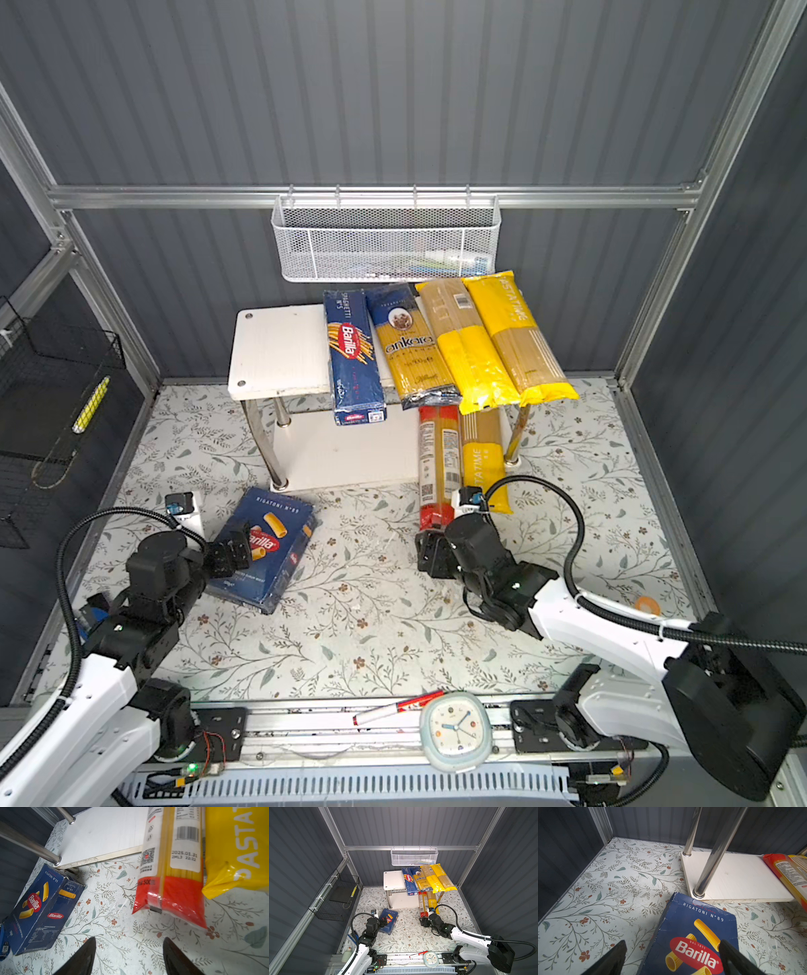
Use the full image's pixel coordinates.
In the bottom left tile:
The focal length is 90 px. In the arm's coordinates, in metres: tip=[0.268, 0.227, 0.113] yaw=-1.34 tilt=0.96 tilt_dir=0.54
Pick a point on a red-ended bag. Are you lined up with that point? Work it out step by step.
Red-ended bag: pixel (174, 894)
Going straight down, the gripper lands at: (149, 938)
Error right in the picture ≈ 0.051 m
Error up in the picture ≈ 0.047 m
Picture right, in the arm's axes = (cos(yaw), sin(yaw)) = (cos(-1.34), sin(-1.34)) = (0.229, -0.973)
Picture up, in the arm's axes = (-sin(yaw), cos(yaw)) = (0.973, 0.229)
Move = error right · picture right + error up · picture up = 0.051 · (0.229, -0.973) + 0.047 · (0.973, 0.229) = (0.057, -0.039) m
New position = tip + move = (0.268, 0.227) + (0.057, -0.039) = (0.325, 0.188) m
Length of the move = √(0.057² + (-0.039)²) = 0.069 m
Lined up (within 0.02 m)? 0.069 ≥ 0.02, so no
